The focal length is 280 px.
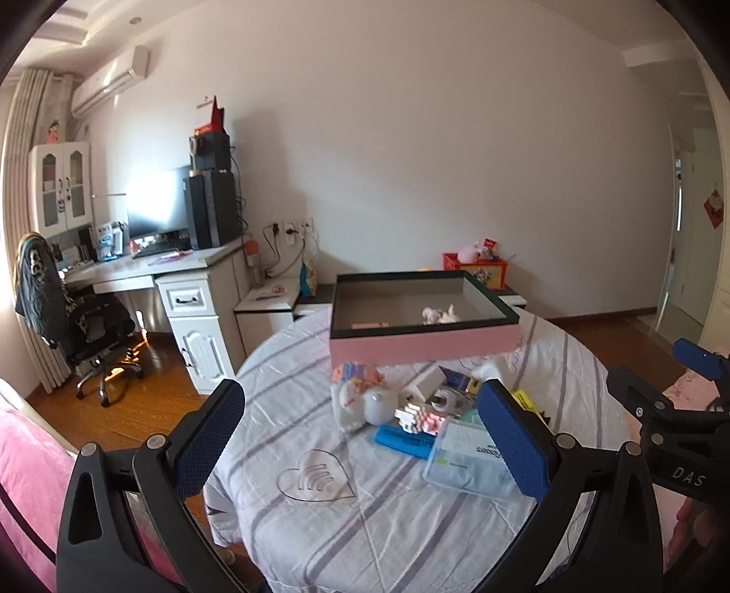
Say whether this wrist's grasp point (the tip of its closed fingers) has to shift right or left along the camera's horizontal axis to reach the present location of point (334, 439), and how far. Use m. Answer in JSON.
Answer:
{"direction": "left", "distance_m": 0.024}

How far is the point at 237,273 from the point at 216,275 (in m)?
0.21

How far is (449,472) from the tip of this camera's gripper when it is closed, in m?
0.14

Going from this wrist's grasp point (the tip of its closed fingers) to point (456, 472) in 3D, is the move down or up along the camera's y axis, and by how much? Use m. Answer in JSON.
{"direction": "down", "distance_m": 0.102}

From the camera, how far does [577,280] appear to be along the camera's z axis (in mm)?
1630

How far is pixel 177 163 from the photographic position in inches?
51.95

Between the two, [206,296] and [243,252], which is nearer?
[206,296]

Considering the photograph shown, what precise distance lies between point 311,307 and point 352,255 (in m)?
0.42

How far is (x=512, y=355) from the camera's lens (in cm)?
37.3

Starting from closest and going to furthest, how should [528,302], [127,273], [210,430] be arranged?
[210,430]
[127,273]
[528,302]

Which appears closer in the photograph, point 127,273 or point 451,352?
point 451,352

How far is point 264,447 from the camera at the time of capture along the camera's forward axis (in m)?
0.25

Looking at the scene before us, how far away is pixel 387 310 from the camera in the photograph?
0.53 meters

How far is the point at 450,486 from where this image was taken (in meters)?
0.18

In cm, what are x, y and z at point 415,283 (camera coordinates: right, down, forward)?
(12.2, -3.5, 58.9)

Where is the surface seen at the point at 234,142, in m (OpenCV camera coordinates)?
(-0.703, -0.895, 1.300)

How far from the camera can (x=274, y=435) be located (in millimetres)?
262

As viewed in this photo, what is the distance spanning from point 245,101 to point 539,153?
1.79 metres

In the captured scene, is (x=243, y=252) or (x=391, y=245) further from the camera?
(x=391, y=245)

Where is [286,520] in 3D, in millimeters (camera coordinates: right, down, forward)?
(-59, 181, 172)

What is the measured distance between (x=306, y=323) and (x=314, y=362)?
126 millimetres

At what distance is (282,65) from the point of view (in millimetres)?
1139

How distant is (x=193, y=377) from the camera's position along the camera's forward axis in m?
1.24

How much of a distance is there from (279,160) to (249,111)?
372 millimetres

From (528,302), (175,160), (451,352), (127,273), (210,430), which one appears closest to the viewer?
(210,430)

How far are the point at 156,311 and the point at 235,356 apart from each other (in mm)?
1069

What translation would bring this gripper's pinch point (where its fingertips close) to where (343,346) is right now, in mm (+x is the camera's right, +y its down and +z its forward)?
(-19, 27, 239)
